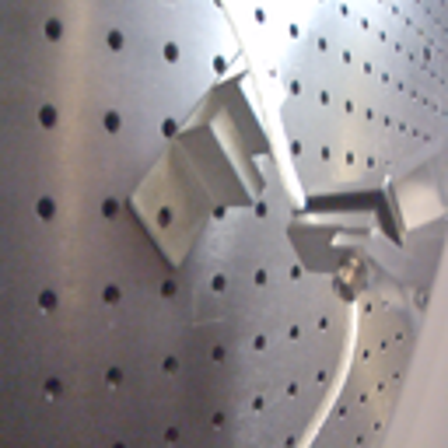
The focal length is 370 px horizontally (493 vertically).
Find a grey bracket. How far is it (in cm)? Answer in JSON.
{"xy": [208, 162], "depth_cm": 14.4}
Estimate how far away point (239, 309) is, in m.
0.17
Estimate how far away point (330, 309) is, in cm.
21.6
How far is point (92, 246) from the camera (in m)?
0.13
